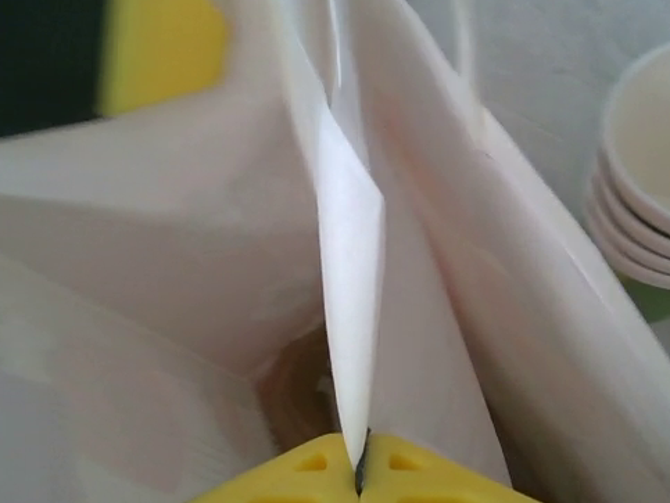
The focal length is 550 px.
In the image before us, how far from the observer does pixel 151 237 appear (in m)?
0.17

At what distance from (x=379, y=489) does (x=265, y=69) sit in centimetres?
10.6

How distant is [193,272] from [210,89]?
0.08m

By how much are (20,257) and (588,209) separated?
8.65 inches

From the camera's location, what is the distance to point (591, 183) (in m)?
0.23

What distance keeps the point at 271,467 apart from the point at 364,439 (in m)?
0.01

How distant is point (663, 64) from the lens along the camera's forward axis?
0.21 m

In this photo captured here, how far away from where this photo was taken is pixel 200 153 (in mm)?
152

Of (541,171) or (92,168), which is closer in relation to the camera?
(92,168)

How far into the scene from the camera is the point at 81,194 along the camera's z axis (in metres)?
0.14

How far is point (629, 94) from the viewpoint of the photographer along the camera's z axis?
8.36 inches

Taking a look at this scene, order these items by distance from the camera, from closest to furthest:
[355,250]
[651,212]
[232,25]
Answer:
1. [355,250]
2. [232,25]
3. [651,212]

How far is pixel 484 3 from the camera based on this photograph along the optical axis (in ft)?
1.44

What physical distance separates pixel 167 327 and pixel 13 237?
7.9cm

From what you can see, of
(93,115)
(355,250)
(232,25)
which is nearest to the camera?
(355,250)

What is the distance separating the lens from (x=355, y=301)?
81 millimetres

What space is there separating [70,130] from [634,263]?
0.21m

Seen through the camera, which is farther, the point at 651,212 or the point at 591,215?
the point at 591,215

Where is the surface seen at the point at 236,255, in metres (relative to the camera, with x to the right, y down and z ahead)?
(-0.035, 0.002, 0.197)

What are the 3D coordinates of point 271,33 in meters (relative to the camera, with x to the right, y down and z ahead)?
(-0.015, -0.052, 0.132)

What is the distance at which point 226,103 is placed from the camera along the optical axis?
5.62 inches

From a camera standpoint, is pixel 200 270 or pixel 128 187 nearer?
pixel 128 187

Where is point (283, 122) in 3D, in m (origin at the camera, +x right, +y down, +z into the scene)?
(-0.014, -0.036, 0.153)
